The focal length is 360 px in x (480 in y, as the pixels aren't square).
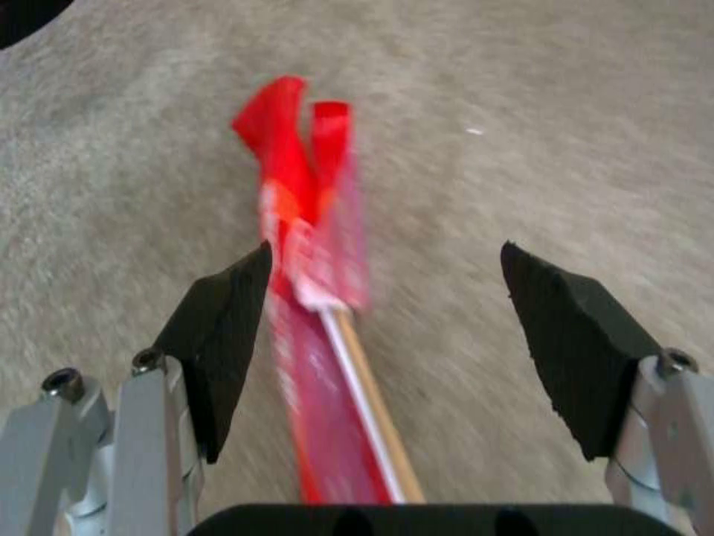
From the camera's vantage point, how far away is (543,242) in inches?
8.69

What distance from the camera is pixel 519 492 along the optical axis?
0.563 ft

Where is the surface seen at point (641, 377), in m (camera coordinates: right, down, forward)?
(0.064, 0.019, 0.080)

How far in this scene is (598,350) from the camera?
0.090m

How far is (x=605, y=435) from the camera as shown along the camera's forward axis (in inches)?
3.50

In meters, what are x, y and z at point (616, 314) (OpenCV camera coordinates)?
(0.068, 0.010, 0.094)

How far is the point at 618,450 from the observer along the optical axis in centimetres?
8.7

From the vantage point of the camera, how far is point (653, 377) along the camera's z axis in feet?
0.259

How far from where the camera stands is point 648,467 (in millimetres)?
80

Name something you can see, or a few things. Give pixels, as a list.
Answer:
- red wrapper [312, 246]

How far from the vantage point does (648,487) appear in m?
0.081
